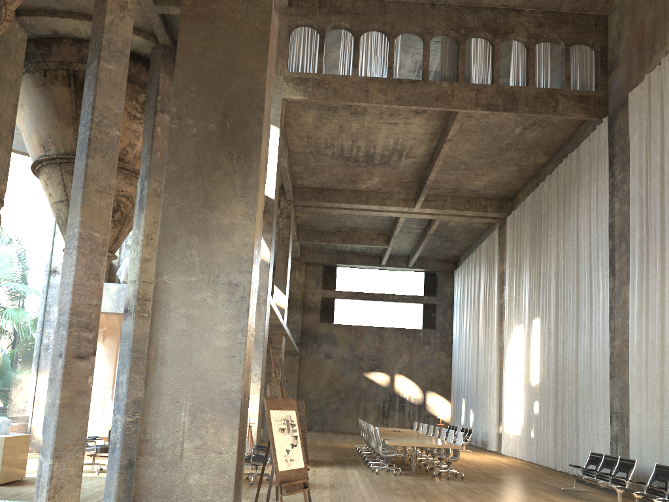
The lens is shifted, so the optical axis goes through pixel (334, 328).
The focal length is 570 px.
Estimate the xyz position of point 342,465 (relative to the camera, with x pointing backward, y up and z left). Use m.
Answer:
(-14.18, -3.37, -0.19)

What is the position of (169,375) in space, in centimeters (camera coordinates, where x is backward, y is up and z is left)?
(-630, -51, 181)

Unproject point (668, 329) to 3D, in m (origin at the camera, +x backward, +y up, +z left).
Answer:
(-10.62, -0.02, -6.17)

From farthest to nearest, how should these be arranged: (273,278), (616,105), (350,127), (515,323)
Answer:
1. (273,278)
2. (515,323)
3. (350,127)
4. (616,105)

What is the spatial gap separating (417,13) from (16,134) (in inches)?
386

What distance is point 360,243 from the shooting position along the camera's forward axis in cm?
2663

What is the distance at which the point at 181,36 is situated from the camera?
22.3 feet

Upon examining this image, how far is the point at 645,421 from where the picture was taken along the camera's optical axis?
1121cm

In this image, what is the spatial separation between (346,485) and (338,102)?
910 centimetres

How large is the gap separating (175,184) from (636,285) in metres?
9.77

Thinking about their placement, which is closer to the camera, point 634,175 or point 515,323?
point 634,175

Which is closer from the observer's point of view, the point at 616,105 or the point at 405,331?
the point at 616,105

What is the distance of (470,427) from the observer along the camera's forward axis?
80.9 ft

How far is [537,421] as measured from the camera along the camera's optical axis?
17.0 m

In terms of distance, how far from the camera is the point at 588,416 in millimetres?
13729

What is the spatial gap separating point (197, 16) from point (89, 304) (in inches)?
147

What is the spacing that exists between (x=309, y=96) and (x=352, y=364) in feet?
58.2

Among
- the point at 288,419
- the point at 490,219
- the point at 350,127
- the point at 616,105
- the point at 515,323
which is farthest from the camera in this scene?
the point at 490,219

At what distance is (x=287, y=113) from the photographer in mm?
15888

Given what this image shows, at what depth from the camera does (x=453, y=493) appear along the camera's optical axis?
10472 mm

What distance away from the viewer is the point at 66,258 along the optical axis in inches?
229

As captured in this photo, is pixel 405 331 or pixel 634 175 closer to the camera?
pixel 634 175

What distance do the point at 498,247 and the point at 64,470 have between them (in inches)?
770
